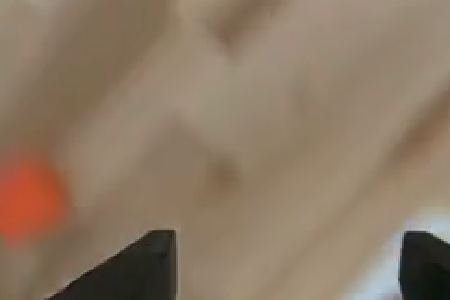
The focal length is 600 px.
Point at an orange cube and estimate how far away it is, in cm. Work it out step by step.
Pixel: (23, 195)
Edges: (8, 162), (42, 236)
Apparent size = √((42 − 8)² + (236 − 162)²) = 81 px
Real size ≈ 4.2 cm
Depth = focal length × real size ÷ apparent size = 600 × 4.2 ÷ 81 = 31.1 cm
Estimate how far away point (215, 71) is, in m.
0.30
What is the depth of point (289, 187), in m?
0.31
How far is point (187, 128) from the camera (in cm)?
30.6
